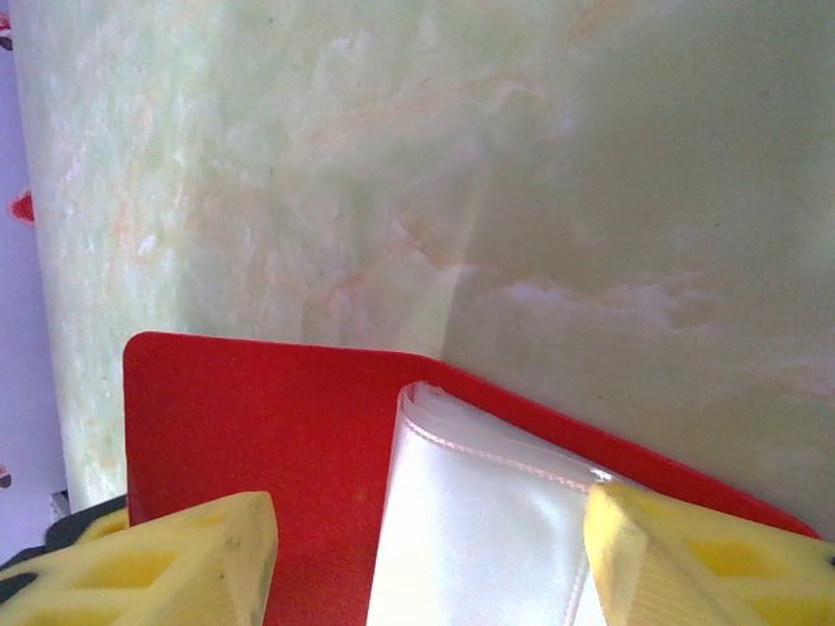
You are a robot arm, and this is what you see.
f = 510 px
how far left-right is the card holder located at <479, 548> relative to the hand
Round it.
Answer: right: 1cm
Using the camera on the wrist, should the hand be nudged up or down to point right at the card holder?
A) up
B) down
Answer: B) down
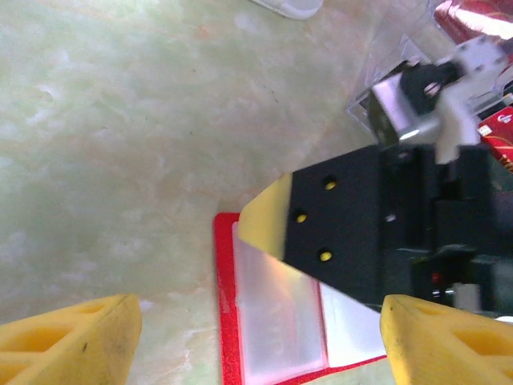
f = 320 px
how far left-right is the red credit card located at <495, 128> relative to the hand
A) left: 22cm
B) right: 22cm
Answer: B) right: 22cm
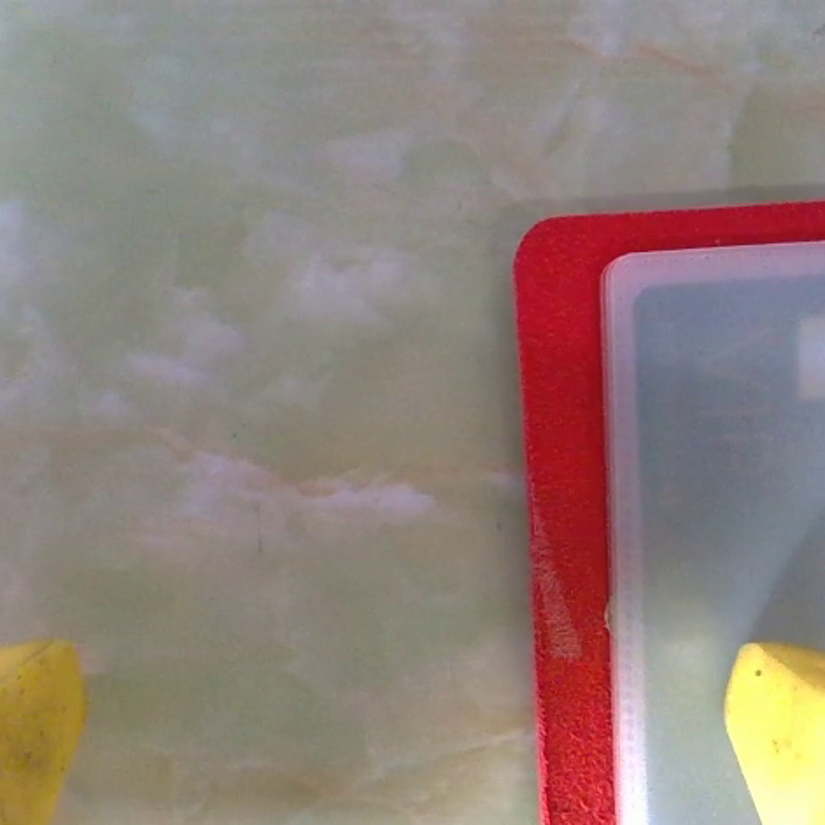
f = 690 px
how far left-right is the red cover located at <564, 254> relative to the hand
A) right: 2cm
B) left: 2cm
Answer: A) right: 2cm
